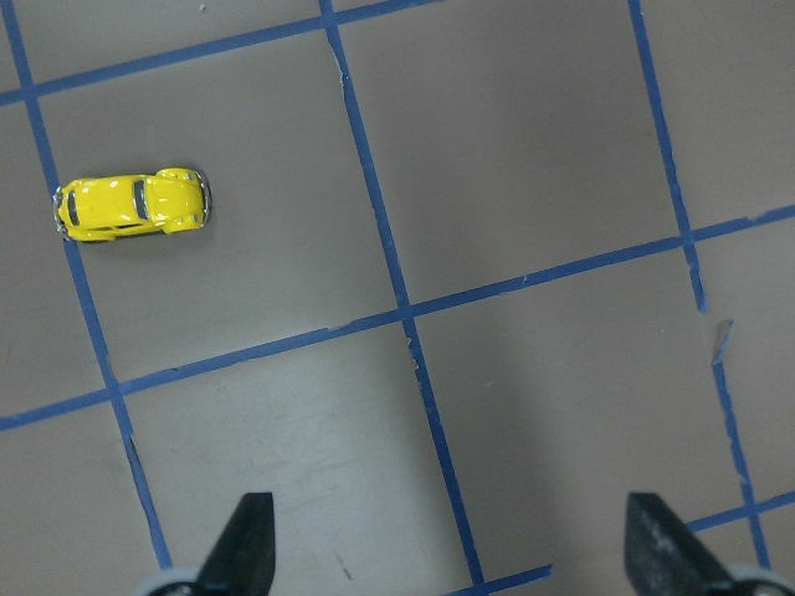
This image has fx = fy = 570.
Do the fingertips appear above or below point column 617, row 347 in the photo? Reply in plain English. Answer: In the photo, the fingertips are below point column 617, row 347.
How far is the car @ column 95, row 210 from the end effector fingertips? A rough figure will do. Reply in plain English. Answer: The distance from the fingertips to the car @ column 95, row 210 is 38 cm.
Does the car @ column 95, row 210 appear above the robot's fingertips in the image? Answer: Yes.
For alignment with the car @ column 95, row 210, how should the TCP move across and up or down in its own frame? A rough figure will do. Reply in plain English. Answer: Aligning the claw with the car @ column 95, row 210 in the end effector's frame takes 24 cm to the left and 10 cm up.
